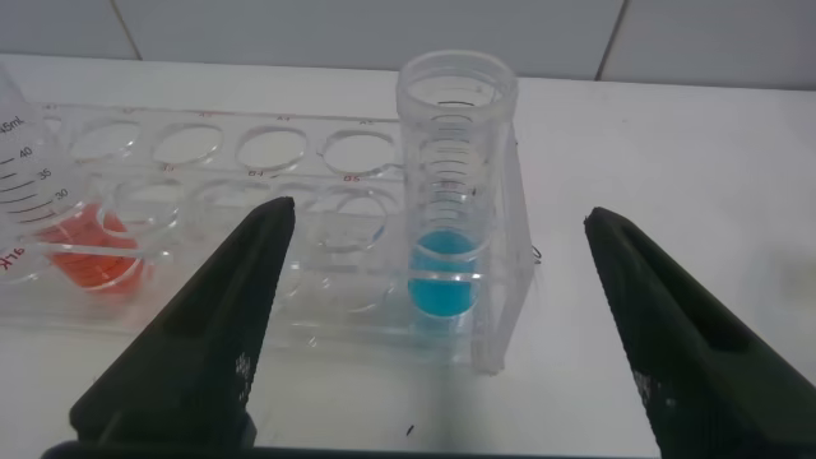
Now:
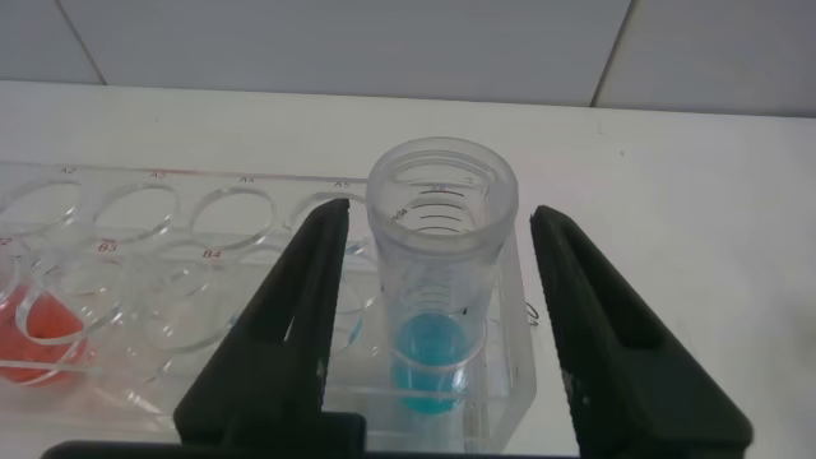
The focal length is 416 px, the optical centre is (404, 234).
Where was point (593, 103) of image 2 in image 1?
[597, 77]
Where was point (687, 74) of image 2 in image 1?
[688, 47]
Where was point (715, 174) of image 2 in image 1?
[712, 139]
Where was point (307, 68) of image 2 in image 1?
[328, 43]
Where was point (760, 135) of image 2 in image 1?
[758, 106]
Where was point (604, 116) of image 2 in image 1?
[607, 88]
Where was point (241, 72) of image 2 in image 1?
[267, 47]
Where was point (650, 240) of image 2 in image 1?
[647, 195]
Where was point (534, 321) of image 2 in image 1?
[537, 260]
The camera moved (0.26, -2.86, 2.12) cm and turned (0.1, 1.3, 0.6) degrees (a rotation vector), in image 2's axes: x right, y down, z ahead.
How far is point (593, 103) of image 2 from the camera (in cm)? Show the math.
Same point in image 1: (597, 77)
Lens distortion: small
Without the rotation = (597, 77) rotated by (-0.1, -1.3, -0.6) degrees = (584, 77)
Parallax in y = 77 − 103 = -26 px
Pixels from centre = 77 − 234 = -157 px
Depth = (focal length × move down − pixels from centre × move ahead) ÷ parallax = (416 × (-2.86) − (-157) × 2.12) ÷ (-26) = (-1189.76 − (-332.84)) ÷ (-26) = -856.92 ÷ (-26) = 33.0 cm
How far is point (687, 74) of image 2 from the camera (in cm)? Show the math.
Same point in image 1: (688, 47)
Lens distortion: small
Without the rotation = (688, 47) rotated by (-0.1, -1.3, -0.6) degrees = (672, 48)
Parallax in y = 48 − 74 = -26 px
Pixels from centre = 48 − 234 = -186 px
Depth = (focal length × move down − pixels from centre × move ahead) ÷ parallax = (416 × (-2.86) − (-186) × 2.12) ÷ (-26) = (-1189.76 − (-394.32)) ÷ (-26) = -795.44 ÷ (-26) = 30.6 cm
